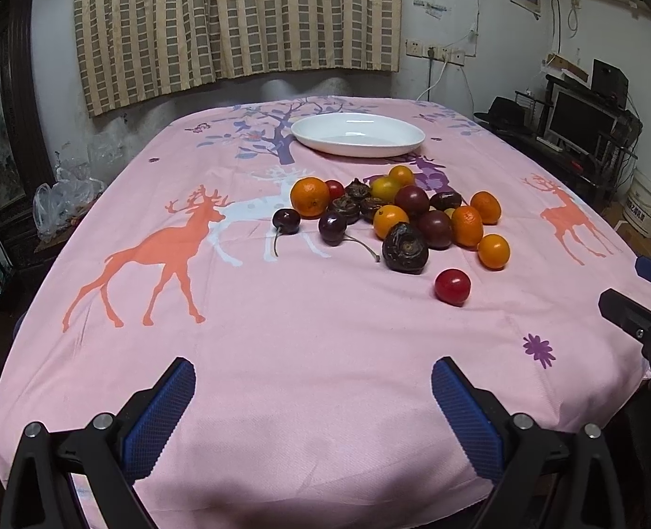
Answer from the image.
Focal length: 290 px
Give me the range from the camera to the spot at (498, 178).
43.7 cm.
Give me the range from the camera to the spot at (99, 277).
25.4 cm.
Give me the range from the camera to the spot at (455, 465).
12.4 cm.
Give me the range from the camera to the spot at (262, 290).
24.5 cm.
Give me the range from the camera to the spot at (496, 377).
16.5 cm.
